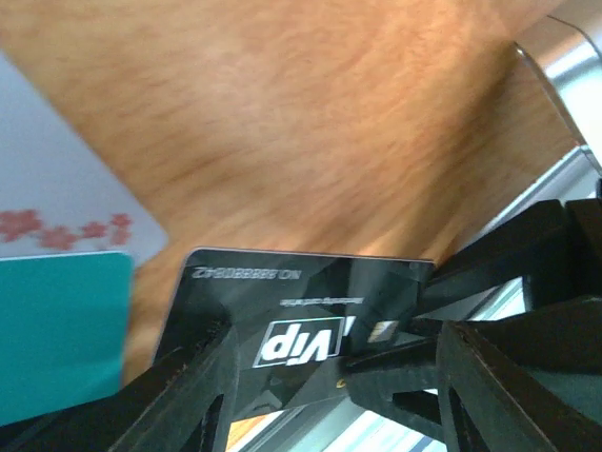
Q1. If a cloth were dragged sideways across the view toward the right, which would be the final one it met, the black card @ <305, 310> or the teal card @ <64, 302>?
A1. the black card

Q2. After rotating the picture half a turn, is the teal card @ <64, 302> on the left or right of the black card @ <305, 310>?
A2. right

